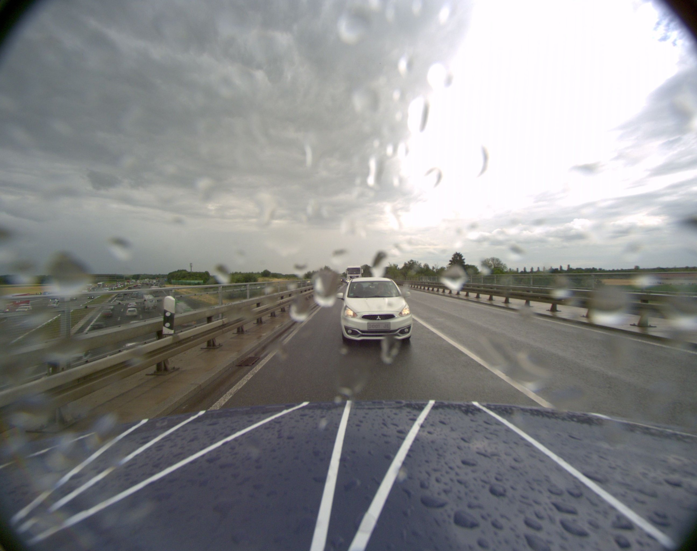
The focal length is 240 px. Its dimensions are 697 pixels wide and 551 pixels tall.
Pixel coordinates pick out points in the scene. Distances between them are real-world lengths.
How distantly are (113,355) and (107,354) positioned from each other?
8 centimetres

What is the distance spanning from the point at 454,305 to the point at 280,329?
900 centimetres

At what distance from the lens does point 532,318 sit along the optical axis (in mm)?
8485

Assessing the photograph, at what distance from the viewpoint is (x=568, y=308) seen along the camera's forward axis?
784 centimetres

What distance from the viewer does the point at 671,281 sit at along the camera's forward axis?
8078 mm

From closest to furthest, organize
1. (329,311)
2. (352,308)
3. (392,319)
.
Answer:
(392,319)
(352,308)
(329,311)

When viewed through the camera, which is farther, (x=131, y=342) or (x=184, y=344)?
(x=184, y=344)

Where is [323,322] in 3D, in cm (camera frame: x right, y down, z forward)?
(-96, 163, 907)

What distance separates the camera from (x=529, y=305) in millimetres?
10012

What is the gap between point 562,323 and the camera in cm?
740

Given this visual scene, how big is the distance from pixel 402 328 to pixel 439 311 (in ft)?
19.1

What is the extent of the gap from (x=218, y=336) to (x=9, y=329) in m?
2.53

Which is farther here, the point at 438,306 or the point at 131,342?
the point at 438,306

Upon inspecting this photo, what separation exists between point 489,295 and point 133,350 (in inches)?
529

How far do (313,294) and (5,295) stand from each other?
10254 centimetres

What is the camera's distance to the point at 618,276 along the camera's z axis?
31.4 feet

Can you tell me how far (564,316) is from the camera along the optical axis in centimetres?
832

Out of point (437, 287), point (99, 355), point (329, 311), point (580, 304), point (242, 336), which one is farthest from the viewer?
point (437, 287)

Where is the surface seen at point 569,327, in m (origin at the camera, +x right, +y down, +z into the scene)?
(6.30, 1.42, 7.03)

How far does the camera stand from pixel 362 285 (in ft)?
22.2

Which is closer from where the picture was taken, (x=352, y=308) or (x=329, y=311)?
(x=352, y=308)

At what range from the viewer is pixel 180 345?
3774 mm

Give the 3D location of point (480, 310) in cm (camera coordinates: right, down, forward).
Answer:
(563, 138, 1058)
